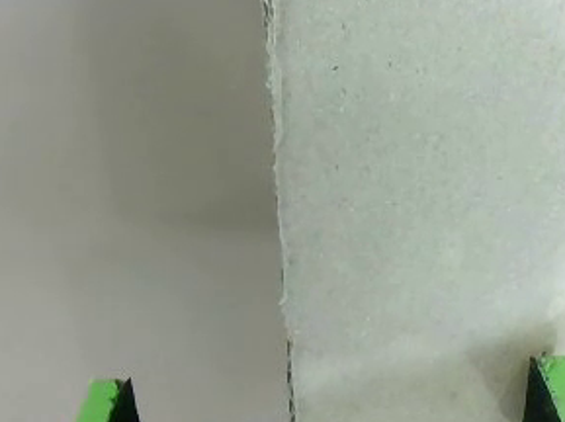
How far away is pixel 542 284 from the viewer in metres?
0.134

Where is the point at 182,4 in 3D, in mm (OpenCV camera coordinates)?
(-33, -68, 227)

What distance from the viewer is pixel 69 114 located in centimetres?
23.0

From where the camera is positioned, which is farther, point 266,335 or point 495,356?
point 266,335

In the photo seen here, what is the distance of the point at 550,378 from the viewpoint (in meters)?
0.133

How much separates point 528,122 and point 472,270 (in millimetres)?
30

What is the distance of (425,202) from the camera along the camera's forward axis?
12.4 centimetres

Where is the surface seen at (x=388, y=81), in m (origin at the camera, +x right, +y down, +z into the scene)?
(0.018, -0.021, 0.115)

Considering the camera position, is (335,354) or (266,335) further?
(266,335)

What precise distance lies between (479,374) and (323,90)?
0.223ft

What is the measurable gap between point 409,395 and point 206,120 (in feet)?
0.451

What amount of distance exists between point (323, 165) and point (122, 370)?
184 mm

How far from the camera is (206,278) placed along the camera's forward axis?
268 mm

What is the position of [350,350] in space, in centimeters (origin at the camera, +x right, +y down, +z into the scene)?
(1.3, 2.7, 13.2)

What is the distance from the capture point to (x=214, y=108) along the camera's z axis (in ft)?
0.801

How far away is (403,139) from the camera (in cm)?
11.9

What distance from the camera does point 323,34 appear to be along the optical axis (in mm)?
110

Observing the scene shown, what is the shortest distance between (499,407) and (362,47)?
0.271ft

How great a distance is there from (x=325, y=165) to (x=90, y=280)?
0.161 m

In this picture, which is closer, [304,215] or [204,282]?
[304,215]

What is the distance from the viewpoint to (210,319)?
0.276 meters
